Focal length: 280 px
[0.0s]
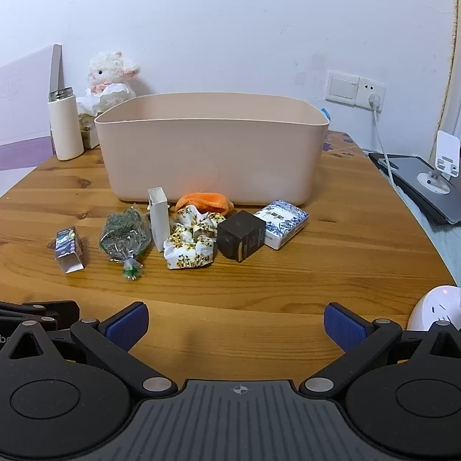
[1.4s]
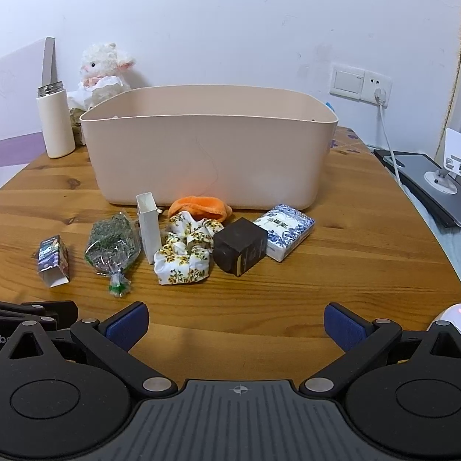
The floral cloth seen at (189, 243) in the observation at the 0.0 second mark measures 1.9 inches across.
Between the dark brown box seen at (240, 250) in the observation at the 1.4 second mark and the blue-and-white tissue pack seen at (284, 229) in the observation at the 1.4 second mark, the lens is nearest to the dark brown box.
